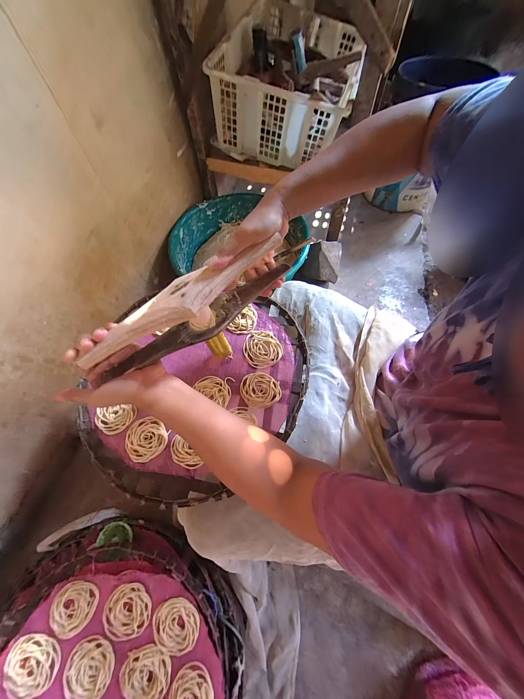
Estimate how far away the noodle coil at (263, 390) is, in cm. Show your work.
Opposite edges: (239, 390), (281, 390)
True size ≈ 7.1 cm
Apparent size = 281 - 239 = 42 px
Focal length ≈ 230 px
Distance = focal length · true size / apparent size = 230 · 7.1 / 42 = 38.9 cm
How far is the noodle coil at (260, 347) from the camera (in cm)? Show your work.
Opposite edges: (242, 349), (282, 349)
True size ≈ 7.5 cm
Apparent size = 282 - 242 = 40 px
Distance = focal length · true size / apparent size = 230 · 7.5 / 40 = 43.1 cm
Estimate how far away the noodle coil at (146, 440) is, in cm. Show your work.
Opposite edges: (146, 417), (146, 462)
True size ≈ 7.2 cm
Apparent size = 462 - 417 = 45 px
Distance = focal length · true size / apparent size = 230 · 7.2 / 45 = 36.8 cm
